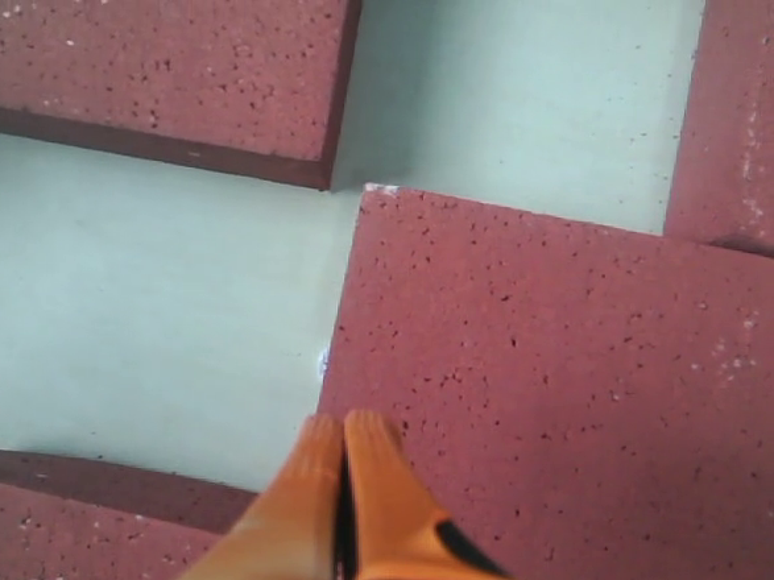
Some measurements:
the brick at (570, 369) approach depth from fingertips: 78 millimetres
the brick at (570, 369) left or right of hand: Right
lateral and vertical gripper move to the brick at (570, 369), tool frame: Right by 70 millimetres; down by 22 millimetres
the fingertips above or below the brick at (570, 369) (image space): Below
